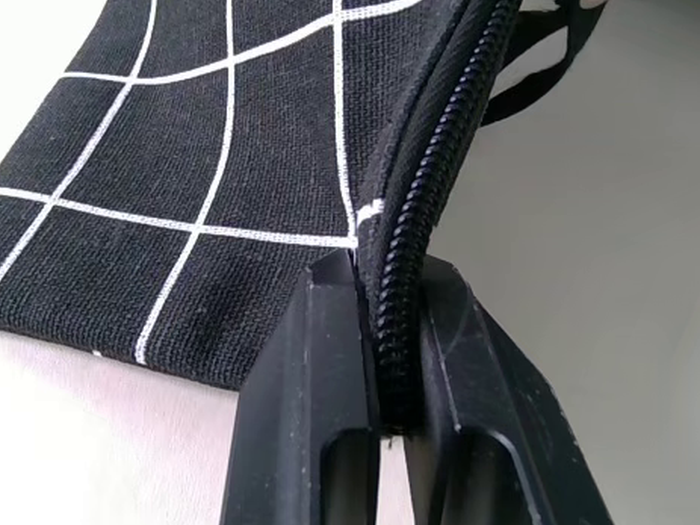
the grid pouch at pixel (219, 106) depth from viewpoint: 138 millimeters.
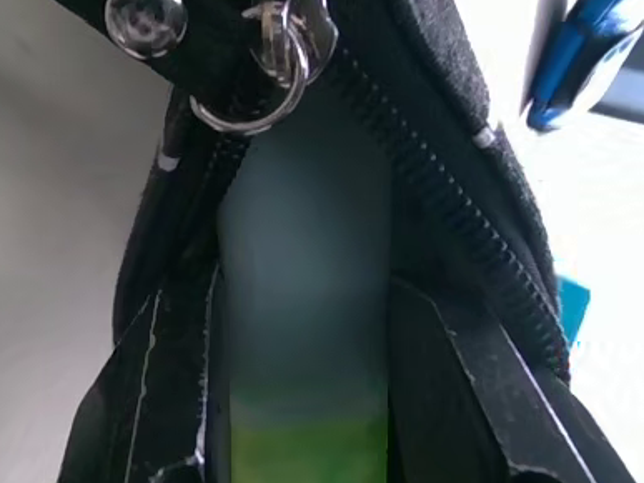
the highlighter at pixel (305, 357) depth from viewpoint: 88 millimeters.
